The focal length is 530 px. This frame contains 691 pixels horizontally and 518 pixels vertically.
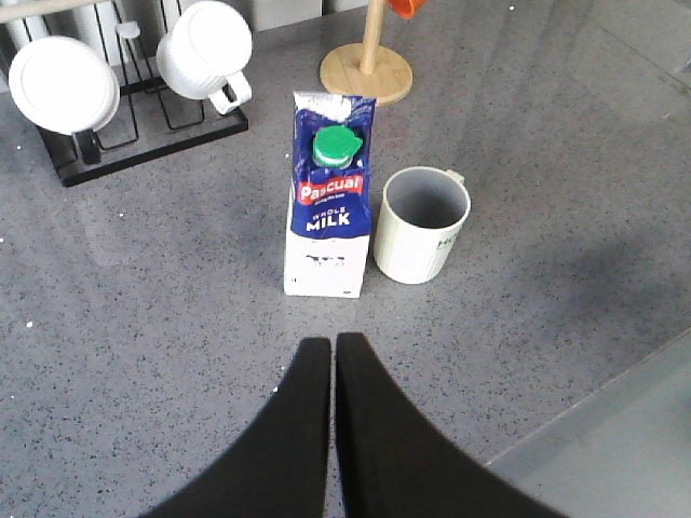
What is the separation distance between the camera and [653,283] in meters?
0.564

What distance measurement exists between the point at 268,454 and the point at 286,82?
2.342ft

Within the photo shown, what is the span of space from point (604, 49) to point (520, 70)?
154mm

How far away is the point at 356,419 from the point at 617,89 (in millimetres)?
818

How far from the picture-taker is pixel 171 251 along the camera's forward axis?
1.820 feet

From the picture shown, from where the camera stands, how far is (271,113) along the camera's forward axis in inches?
27.42

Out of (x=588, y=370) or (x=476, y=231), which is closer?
(x=588, y=370)

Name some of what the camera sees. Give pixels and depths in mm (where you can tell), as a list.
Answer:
- cup [421, 222]
- milk [327, 196]: 414 mm

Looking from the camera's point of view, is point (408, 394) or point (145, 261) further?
point (145, 261)

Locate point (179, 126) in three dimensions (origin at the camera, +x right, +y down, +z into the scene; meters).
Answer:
(-0.205, -0.134, 0.655)

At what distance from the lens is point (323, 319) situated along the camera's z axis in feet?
1.706

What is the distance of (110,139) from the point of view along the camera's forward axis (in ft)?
2.065

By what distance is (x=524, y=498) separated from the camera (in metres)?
0.062

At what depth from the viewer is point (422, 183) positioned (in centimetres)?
52.8

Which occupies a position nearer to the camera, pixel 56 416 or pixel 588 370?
pixel 56 416

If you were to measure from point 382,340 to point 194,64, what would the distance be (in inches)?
13.14

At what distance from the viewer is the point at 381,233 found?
521 mm

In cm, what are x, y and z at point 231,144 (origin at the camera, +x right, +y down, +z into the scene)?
(-14.2, -11.3, 65.7)
